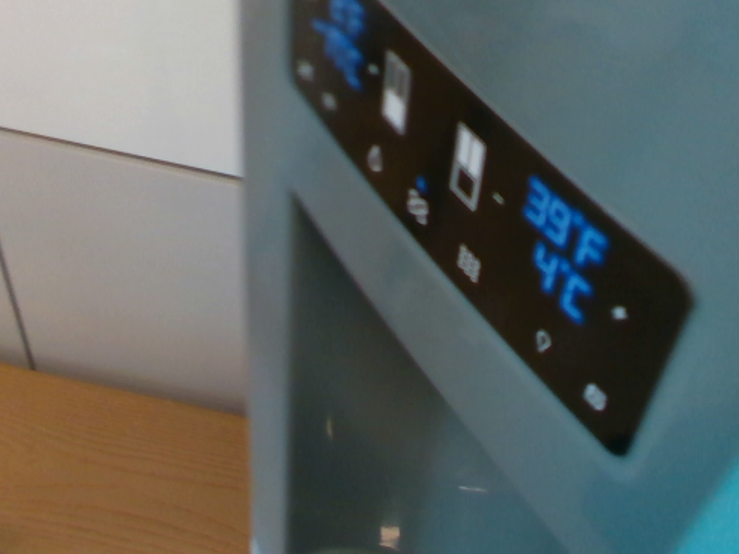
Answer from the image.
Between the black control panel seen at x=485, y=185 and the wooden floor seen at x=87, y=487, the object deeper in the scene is the wooden floor.
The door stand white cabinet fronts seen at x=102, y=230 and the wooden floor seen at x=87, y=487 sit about 157mm from each other.
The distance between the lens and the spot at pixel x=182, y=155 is 485mm.
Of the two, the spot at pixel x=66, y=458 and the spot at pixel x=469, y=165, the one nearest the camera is the spot at pixel x=469, y=165.
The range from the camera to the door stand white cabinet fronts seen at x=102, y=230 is 531mm.
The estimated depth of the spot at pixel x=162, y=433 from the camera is 594mm.
